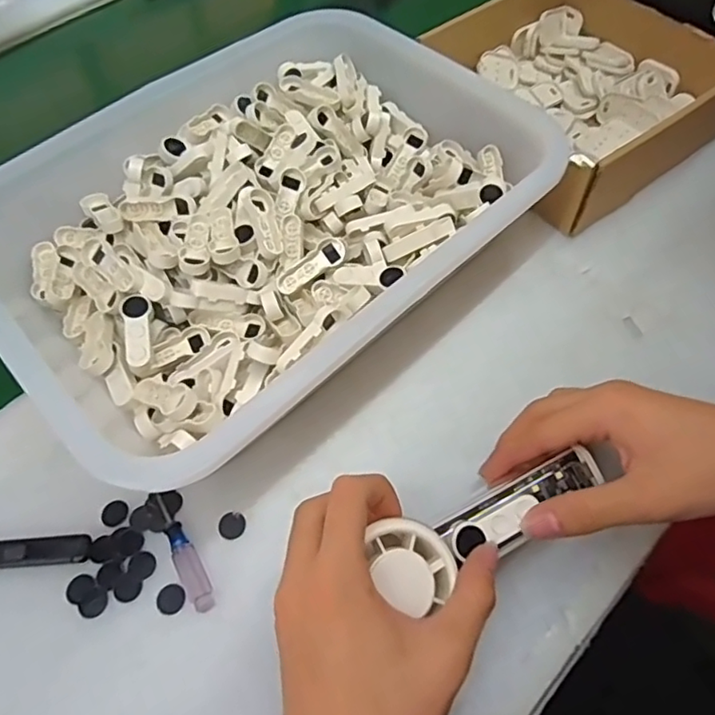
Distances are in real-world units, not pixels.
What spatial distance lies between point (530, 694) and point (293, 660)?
13.1 cm

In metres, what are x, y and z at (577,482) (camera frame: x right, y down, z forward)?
(0.118, 0.067, 0.321)

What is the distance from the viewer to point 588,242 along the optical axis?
44.6cm

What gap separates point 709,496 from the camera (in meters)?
0.269

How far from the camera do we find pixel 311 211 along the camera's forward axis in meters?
0.406

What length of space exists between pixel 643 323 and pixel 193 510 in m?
0.319

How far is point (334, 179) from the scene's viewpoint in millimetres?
421

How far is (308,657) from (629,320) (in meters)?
0.303

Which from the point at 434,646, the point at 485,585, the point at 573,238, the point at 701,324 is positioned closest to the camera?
the point at 434,646

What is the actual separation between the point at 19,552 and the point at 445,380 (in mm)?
268

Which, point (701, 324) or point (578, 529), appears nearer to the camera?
point (578, 529)

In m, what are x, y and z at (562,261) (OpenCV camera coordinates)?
(0.155, -0.073, 0.442)

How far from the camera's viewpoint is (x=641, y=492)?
0.277 metres

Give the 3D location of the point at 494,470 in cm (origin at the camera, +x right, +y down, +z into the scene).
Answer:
(7.7, 6.2, 33.5)

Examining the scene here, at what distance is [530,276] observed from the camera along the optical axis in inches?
17.10

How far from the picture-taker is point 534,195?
1.234 feet

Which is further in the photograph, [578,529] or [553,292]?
[553,292]

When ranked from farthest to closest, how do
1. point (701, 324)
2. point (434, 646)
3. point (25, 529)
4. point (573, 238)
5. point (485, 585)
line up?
point (573, 238) > point (701, 324) > point (25, 529) > point (485, 585) > point (434, 646)

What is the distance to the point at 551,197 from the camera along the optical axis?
439 millimetres

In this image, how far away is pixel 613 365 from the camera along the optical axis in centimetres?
39.7

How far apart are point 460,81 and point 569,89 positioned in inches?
6.00

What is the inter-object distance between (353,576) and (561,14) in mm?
536

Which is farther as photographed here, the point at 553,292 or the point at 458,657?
the point at 553,292
